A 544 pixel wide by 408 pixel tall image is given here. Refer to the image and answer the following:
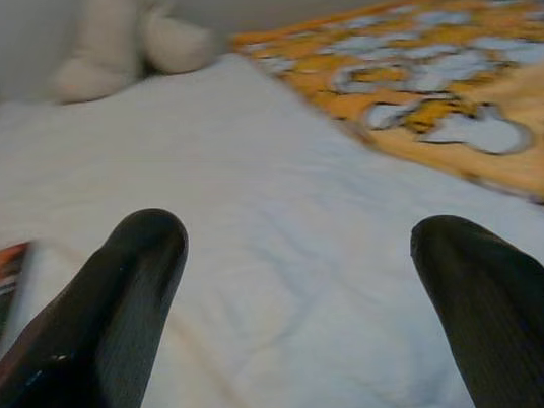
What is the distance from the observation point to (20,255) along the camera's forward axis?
48.3cm

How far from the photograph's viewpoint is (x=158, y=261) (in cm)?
8.7

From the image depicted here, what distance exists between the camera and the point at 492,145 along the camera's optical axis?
1.604 feet

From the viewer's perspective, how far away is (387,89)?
718 mm

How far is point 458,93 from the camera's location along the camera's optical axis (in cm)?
62.0

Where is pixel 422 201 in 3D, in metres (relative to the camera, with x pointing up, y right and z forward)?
(0.002, 0.163, 0.449)

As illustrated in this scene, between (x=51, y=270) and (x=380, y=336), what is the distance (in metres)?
0.35

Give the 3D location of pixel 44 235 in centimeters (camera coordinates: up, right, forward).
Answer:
(-4.1, -28.9, 52.5)

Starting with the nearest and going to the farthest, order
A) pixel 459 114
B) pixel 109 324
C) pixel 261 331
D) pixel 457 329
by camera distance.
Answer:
pixel 109 324
pixel 457 329
pixel 261 331
pixel 459 114

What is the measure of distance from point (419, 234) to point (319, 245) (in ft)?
1.06

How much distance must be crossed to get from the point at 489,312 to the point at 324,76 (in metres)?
0.84

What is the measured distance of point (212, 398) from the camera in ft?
1.02

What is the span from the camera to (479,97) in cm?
58.1

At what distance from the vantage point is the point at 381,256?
396mm

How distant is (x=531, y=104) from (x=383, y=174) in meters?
0.22

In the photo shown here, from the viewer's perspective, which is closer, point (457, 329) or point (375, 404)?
point (457, 329)

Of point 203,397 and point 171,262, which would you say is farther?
point 203,397

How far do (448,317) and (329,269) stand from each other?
30.5 centimetres

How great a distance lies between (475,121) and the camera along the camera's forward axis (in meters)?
0.54

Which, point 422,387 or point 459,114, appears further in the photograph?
point 459,114

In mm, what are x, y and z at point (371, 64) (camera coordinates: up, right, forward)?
(291, 209, 864)

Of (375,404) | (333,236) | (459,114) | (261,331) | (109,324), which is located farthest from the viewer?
(459,114)

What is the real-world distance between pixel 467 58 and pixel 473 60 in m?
0.02
